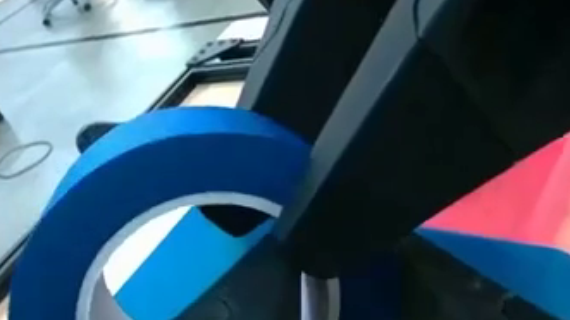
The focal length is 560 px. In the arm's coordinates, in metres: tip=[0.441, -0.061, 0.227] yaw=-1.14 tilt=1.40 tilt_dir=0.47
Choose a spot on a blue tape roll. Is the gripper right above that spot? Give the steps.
Blue tape roll: at (186, 152)
Where the gripper would land: (344, 246)
Gap right in the image ≈ -0.020 m
Gap up in the image ≈ -0.010 m (measured in the arm's xy plane; from this camera angle, the point appears above the landing spot)
Image right, in the arm's axes = (cos(yaw), sin(yaw)) = (cos(-1.14), sin(-1.14)) = (0.418, -0.909)
Image up, in the arm's axes = (-sin(yaw), cos(yaw)) = (0.909, 0.418)
Move = gap right · image right + gap up · image up = -0.020 · (0.418, -0.909) + (-0.010) · (0.909, 0.418) = (-0.017, 0.014) m
Goal = tip + move = (0.441, -0.061) + (-0.017, 0.014) = (0.424, -0.047) m
Length of the move = √((-0.017)² + 0.014²) = 0.022 m
Lined up (within 0.02 m)? 0.022 ≥ 0.02, so no
